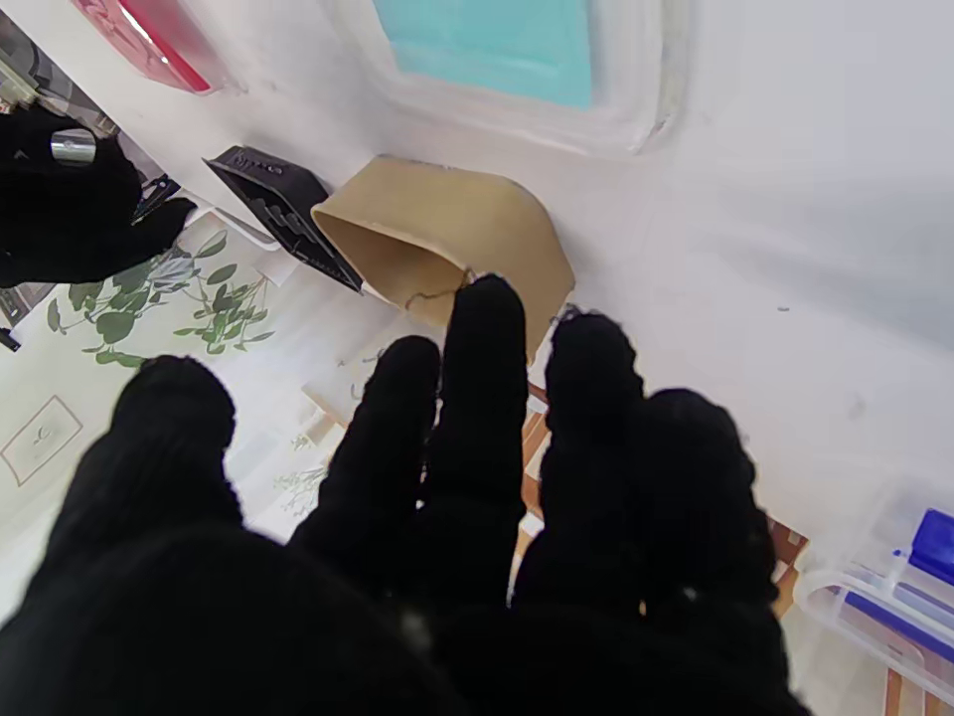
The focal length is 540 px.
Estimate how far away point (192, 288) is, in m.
0.97
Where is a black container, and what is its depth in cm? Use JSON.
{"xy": [269, 182], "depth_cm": 43.3}
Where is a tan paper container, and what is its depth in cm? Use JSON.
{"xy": [428, 225], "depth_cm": 27.3}
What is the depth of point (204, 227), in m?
1.05
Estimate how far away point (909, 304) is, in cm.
18.2
